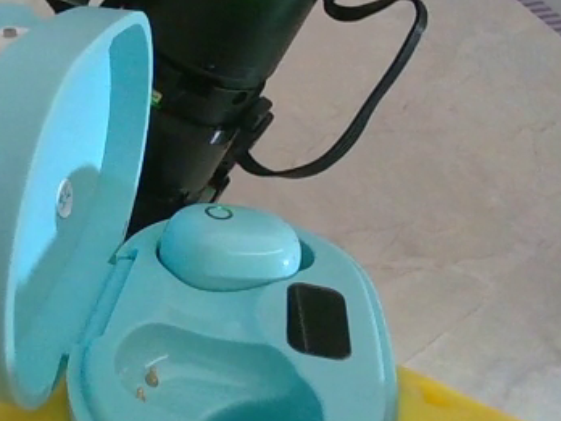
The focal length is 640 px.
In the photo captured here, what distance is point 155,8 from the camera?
0.190m

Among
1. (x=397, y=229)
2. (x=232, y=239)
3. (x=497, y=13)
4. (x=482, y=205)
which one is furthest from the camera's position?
(x=497, y=13)

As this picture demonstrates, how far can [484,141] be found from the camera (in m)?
0.533

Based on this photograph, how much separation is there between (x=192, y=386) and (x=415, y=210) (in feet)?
1.271

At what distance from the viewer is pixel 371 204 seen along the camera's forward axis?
437 millimetres

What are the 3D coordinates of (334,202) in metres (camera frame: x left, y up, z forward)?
(-0.035, 0.006, 0.425)

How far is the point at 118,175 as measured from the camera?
103mm

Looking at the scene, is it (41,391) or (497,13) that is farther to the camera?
(497,13)

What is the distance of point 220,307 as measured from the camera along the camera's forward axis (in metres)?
0.086

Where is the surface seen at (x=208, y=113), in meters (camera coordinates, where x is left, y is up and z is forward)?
(0.024, 0.032, 0.207)

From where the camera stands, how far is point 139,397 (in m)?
0.073

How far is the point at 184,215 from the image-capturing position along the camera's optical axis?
9.3cm

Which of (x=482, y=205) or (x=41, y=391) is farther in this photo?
(x=482, y=205)

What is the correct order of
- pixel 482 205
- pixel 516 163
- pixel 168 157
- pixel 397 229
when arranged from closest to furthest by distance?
pixel 168 157
pixel 397 229
pixel 482 205
pixel 516 163

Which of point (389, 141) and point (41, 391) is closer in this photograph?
point (41, 391)

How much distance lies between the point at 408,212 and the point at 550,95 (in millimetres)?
269

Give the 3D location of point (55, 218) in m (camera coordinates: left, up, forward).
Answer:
(0.032, -0.001, 0.088)

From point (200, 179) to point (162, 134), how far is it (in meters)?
0.029

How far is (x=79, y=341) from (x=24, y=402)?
14 mm

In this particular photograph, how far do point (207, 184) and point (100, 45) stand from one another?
182 millimetres

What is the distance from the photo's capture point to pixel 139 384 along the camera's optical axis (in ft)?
0.246

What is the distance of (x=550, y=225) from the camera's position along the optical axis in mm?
497

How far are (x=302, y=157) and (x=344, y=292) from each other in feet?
1.149
